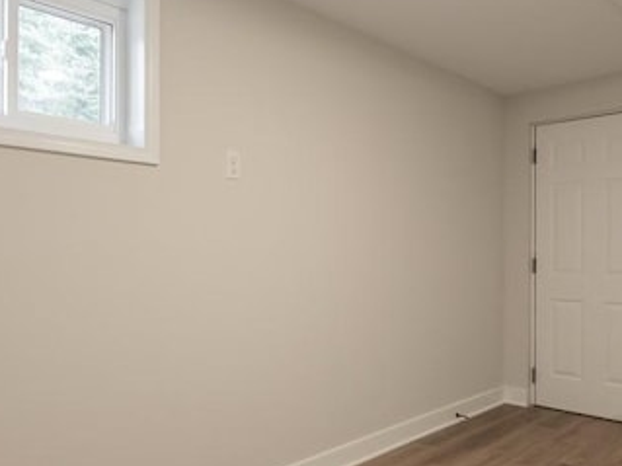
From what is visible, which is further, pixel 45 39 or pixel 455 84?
pixel 455 84

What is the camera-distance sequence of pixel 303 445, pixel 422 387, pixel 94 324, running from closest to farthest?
1. pixel 94 324
2. pixel 303 445
3. pixel 422 387

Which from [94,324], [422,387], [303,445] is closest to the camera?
[94,324]

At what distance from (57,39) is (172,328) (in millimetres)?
1174

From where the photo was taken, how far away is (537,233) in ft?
13.6

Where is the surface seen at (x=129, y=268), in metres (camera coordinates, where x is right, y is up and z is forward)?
(-0.68, -0.14, 2.18)

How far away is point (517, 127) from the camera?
426cm

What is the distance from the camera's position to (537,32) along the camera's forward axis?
10.0 ft

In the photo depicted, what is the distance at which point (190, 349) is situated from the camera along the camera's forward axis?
2.36 metres

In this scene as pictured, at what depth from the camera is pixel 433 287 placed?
367cm

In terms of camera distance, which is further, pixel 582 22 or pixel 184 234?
pixel 582 22

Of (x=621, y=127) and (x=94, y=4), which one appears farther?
(x=621, y=127)

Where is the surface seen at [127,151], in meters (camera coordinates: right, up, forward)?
(-0.69, 0.31, 2.18)

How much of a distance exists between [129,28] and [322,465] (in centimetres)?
224

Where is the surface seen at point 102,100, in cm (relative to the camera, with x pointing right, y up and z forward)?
(-81, 52, 228)

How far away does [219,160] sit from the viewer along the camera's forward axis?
2495 millimetres

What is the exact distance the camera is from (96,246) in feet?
6.89

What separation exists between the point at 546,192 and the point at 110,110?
3137 mm

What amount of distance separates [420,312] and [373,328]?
48 cm

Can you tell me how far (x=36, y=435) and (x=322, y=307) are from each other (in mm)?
1434

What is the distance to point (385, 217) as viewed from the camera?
10.9 feet

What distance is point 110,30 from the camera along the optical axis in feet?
7.52

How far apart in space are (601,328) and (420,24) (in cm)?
242
